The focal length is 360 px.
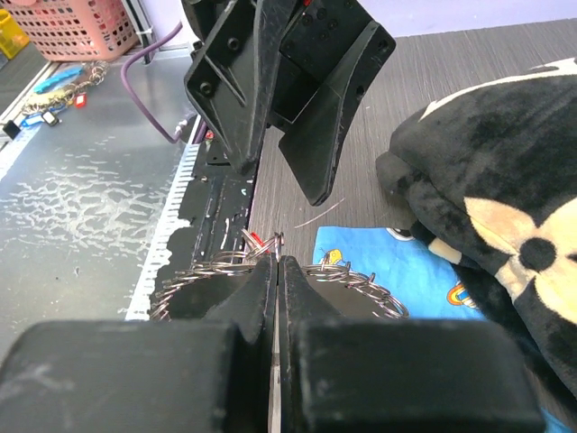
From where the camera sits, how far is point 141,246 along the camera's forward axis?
1.567ft

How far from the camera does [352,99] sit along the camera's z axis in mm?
219

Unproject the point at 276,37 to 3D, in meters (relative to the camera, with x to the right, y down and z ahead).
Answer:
(-0.004, -0.095, 0.183)

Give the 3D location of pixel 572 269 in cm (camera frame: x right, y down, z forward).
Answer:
(19.8, 3.3, 24.0)

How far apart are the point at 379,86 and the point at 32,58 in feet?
2.950

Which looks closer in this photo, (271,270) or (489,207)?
(271,270)

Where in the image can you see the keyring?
[361, 275]

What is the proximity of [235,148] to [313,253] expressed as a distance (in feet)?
0.884

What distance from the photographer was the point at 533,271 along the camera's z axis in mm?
268

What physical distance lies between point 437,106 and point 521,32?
18.44 inches

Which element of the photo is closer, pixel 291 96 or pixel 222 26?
pixel 222 26

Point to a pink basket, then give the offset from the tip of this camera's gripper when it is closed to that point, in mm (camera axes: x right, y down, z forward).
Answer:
(72,27), offset (-453, -433, 605)

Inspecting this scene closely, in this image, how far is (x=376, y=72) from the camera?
0.742 feet

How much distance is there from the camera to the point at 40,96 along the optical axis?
2.488ft

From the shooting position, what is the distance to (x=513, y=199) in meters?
0.277

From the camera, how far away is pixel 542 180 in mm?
258

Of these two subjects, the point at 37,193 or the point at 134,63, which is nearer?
the point at 37,193

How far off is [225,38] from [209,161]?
1.207 feet

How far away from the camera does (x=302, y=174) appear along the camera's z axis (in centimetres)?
21.6
